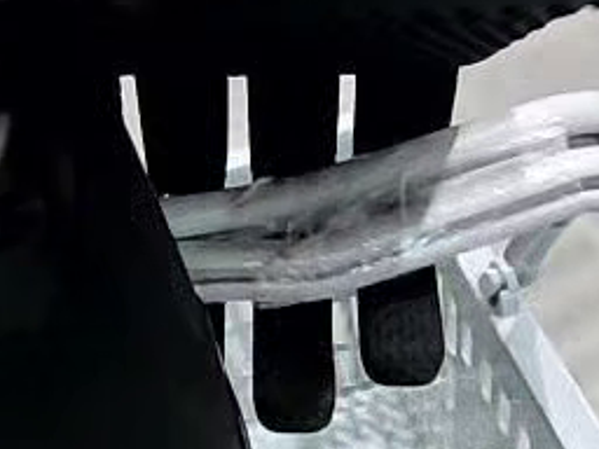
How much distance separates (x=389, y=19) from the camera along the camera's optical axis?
0.066m

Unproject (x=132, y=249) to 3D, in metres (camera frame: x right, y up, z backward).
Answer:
(-0.015, -0.002, -0.061)

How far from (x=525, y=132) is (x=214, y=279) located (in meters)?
0.048

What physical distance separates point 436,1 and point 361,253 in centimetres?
4.2

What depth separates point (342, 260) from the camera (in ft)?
0.327

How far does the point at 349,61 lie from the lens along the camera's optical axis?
0.252ft

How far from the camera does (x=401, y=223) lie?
0.329 feet

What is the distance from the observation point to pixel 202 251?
0.319 ft

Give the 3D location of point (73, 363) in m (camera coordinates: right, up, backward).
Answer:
(-0.019, -0.012, -0.058)

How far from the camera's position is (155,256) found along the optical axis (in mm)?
64

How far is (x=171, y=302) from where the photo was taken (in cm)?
6.6

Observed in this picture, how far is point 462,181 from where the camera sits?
100 millimetres

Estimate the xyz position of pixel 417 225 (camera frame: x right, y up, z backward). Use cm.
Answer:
(1.6, 0.0, -10.1)

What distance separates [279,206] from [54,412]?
47mm

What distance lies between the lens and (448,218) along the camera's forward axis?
10.0 centimetres
